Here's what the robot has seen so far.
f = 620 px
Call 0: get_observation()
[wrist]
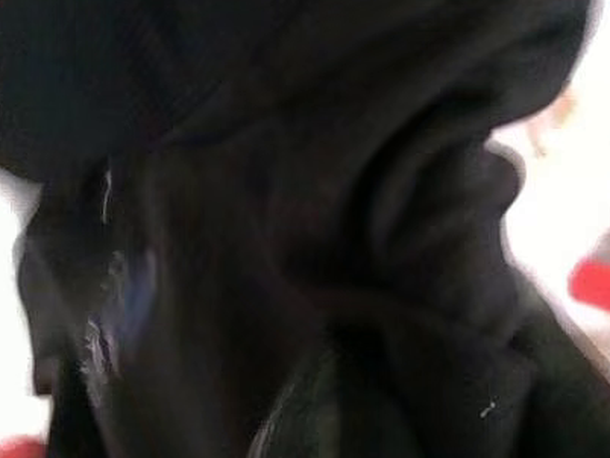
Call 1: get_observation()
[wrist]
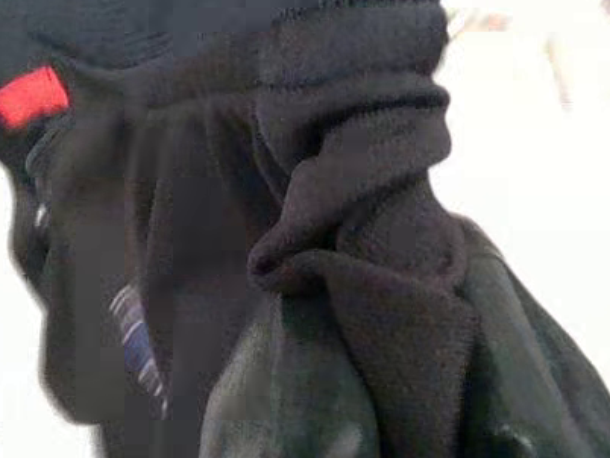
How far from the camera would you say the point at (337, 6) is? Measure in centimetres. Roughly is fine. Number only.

8

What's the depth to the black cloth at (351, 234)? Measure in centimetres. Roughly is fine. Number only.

7

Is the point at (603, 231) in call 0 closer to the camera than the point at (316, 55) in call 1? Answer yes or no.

no

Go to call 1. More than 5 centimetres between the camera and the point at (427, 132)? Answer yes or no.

yes

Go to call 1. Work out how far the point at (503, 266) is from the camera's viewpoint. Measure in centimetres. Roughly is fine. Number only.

7

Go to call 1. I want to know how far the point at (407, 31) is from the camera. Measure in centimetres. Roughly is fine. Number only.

7

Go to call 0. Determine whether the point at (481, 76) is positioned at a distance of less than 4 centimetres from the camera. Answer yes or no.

no

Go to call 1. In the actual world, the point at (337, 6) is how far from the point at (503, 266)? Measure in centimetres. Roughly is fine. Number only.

4

